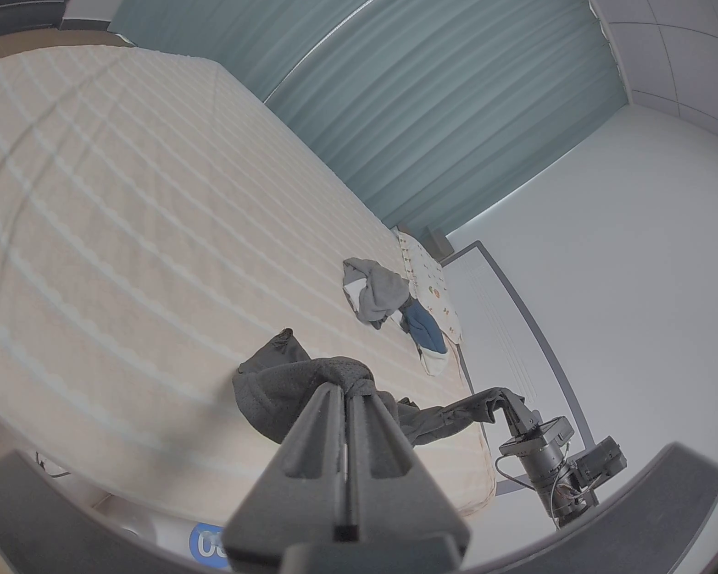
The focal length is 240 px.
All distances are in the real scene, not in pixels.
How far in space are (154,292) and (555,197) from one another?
2085 mm

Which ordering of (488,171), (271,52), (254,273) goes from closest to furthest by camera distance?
(254,273)
(271,52)
(488,171)

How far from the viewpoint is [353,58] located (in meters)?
1.042

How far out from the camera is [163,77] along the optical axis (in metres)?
0.415

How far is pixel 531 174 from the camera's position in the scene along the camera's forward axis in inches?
61.17

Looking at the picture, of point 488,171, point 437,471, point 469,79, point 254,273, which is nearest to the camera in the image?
point 254,273

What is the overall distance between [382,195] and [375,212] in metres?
0.155

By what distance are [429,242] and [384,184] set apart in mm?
612

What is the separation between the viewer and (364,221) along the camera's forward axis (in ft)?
3.987

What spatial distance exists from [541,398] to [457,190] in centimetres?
147.3

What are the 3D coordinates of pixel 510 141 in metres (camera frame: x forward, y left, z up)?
(1.389, -1.138, 1.035)

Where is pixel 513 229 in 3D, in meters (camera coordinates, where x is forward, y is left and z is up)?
(1.482, -1.097, 0.383)

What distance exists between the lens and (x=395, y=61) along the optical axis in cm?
105.6

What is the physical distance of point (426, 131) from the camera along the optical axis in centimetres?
136.7

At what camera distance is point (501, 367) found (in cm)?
106.2

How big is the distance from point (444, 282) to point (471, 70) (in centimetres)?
143.6

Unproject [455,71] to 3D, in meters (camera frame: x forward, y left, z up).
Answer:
(1.084, -0.639, 1.337)

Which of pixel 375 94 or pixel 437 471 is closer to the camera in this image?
pixel 437 471

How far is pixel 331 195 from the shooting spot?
101.2cm

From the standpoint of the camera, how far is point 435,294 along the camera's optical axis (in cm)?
116.1

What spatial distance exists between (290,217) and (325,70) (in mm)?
1198

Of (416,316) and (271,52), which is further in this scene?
(271,52)

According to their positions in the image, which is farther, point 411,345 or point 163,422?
point 411,345
